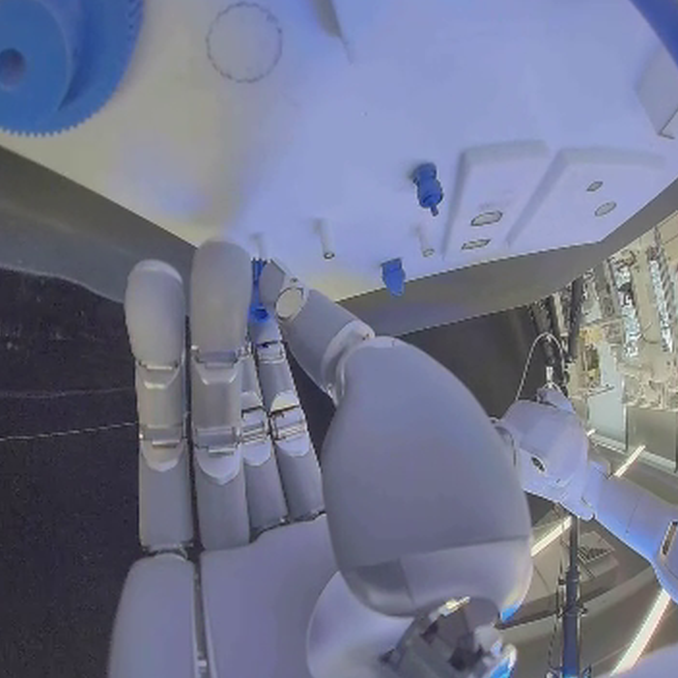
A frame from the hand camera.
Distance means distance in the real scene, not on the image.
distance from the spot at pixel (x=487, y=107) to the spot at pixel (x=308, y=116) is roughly 7.8 centimetres
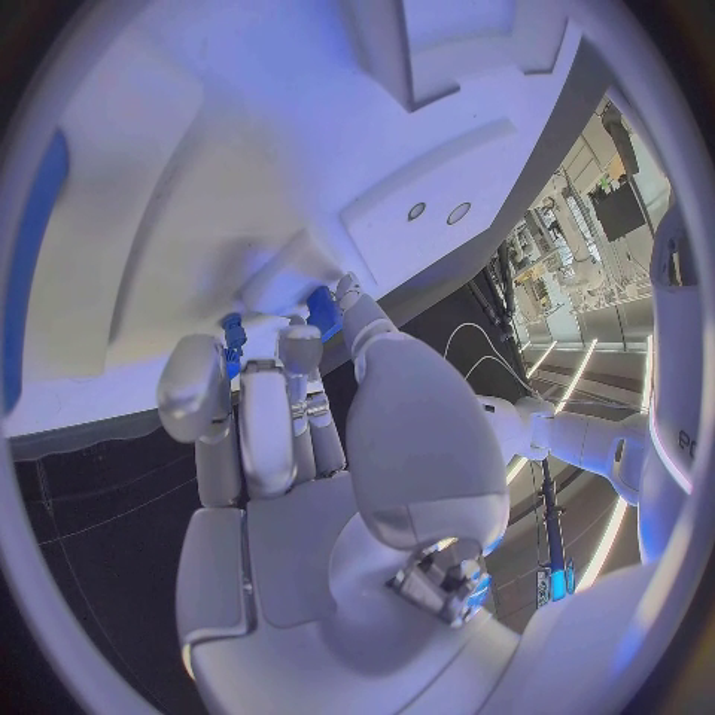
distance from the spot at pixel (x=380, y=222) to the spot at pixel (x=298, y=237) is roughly 4.5 centimetres
